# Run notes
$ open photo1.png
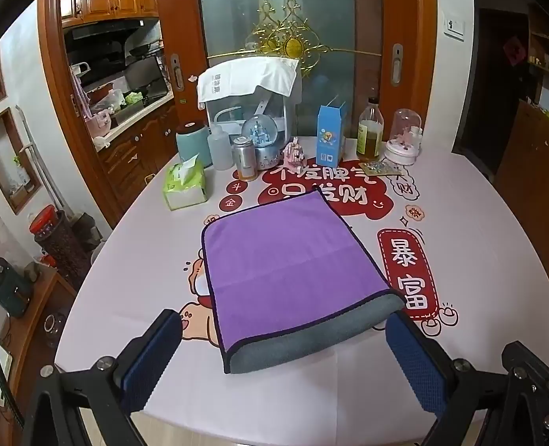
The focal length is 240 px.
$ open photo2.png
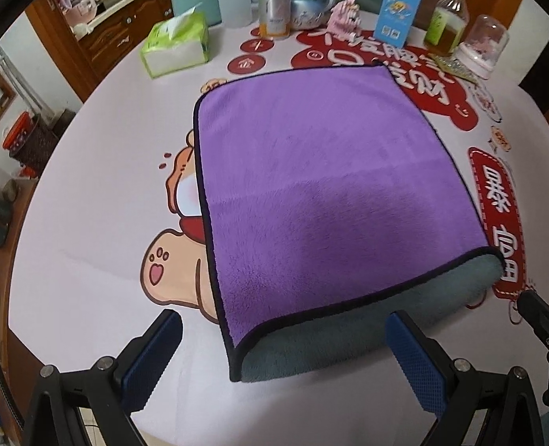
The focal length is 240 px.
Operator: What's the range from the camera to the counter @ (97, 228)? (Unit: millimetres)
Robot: Estimated at 220 mm.
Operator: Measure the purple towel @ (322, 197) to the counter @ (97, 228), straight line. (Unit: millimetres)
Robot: Roughly 243 mm in a straight line.
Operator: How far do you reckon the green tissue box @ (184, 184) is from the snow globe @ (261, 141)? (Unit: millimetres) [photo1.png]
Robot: roughly 238 mm
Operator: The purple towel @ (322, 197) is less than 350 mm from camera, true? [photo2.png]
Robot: Yes
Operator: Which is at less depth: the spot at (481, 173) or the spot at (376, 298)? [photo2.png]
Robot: The spot at (376, 298) is in front.
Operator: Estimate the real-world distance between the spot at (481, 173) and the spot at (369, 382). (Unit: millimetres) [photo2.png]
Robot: Roughly 298 mm.
